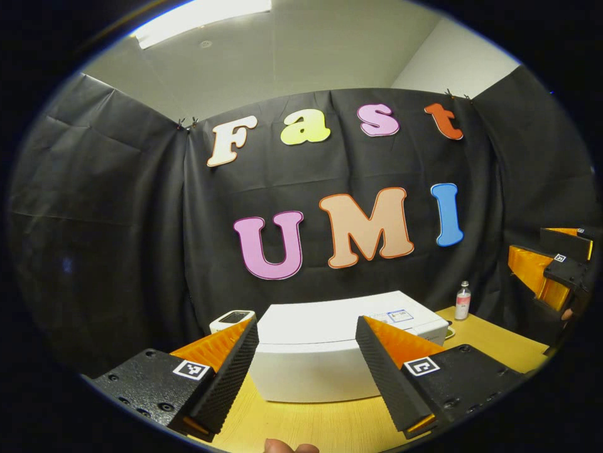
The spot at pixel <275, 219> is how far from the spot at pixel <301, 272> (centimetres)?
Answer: My estimate is 26 cm.
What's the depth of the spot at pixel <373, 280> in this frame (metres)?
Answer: Roughly 0.70 m from the viewpoint.
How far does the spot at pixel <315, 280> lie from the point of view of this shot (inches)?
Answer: 29 in from the camera.
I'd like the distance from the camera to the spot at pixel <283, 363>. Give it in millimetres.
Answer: The camera is 275 mm from the spot at pixel <283, 363>.
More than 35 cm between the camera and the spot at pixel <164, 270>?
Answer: Yes.
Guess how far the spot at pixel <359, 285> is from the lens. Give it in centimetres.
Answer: It's 71 cm away.
